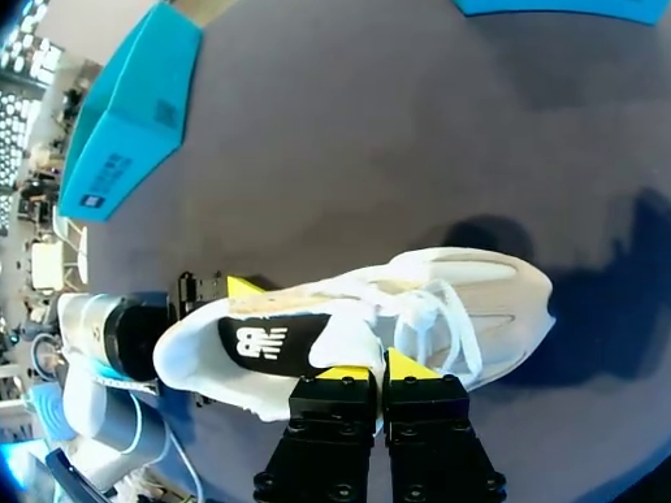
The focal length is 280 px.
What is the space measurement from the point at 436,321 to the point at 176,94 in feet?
1.521

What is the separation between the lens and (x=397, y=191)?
218mm

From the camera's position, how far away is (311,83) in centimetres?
25.8

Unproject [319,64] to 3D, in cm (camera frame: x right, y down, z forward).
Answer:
(-2.7, -20.9, 25.7)

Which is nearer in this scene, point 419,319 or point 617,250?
point 419,319

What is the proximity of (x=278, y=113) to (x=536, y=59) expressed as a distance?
0.280 metres

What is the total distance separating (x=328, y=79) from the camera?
0.250m

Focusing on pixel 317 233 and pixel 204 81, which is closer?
pixel 317 233

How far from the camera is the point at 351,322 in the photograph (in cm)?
12.2

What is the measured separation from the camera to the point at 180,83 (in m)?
0.334

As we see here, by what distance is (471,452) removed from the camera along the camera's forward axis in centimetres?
5.2

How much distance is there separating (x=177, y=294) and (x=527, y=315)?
281 mm

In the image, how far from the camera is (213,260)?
0.298 metres

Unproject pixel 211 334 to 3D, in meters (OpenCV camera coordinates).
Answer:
(-0.114, 0.073, 0.221)

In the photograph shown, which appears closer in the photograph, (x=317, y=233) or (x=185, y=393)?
(x=317, y=233)

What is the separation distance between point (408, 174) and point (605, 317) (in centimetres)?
21.6

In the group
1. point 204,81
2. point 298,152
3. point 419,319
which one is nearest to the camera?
point 419,319

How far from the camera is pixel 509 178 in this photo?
0.594 feet

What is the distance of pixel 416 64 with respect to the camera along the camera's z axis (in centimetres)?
21.3

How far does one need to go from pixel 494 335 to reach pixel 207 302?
233 mm

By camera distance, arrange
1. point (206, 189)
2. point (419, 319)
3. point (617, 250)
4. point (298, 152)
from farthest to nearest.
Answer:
1. point (206, 189)
2. point (298, 152)
3. point (617, 250)
4. point (419, 319)

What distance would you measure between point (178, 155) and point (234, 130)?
0.399ft

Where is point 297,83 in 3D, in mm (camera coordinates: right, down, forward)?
(-50, -187, 266)
